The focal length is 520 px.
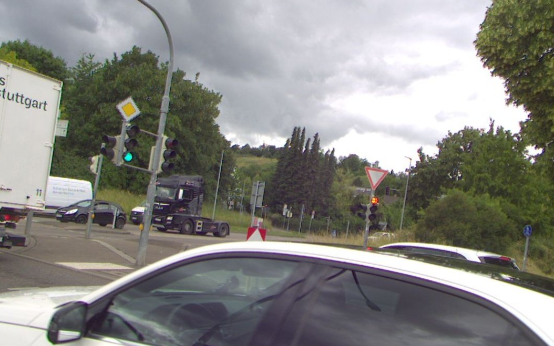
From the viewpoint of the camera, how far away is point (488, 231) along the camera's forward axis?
84.6ft

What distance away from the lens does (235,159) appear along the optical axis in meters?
73.4

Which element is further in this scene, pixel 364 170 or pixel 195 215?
pixel 195 215

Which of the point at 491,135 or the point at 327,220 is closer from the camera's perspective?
the point at 491,135

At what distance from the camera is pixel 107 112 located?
185 feet

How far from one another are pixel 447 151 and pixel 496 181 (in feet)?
41.9

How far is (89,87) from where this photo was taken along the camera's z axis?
2531 inches

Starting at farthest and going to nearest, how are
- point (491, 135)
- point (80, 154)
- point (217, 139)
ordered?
point (217, 139) > point (80, 154) > point (491, 135)

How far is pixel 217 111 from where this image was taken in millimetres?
62139

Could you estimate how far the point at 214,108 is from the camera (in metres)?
61.7

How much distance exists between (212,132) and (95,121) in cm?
1382

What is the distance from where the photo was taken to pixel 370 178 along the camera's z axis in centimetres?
1789

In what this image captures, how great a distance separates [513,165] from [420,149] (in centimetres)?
1122

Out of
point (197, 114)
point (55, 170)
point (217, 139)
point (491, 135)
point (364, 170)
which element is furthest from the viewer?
point (217, 139)

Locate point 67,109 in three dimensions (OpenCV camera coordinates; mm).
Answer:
(-4205, -1214, 10660)

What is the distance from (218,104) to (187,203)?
31754mm

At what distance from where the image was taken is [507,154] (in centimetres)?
3378

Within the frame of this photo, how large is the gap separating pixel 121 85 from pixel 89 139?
21.8ft

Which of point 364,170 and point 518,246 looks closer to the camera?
point 364,170

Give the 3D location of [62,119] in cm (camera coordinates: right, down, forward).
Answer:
(-428, -101, 1059)

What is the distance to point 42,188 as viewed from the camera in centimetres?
1026

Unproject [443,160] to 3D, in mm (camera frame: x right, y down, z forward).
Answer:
(14210, -996, 44318)

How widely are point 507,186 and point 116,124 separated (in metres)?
39.6
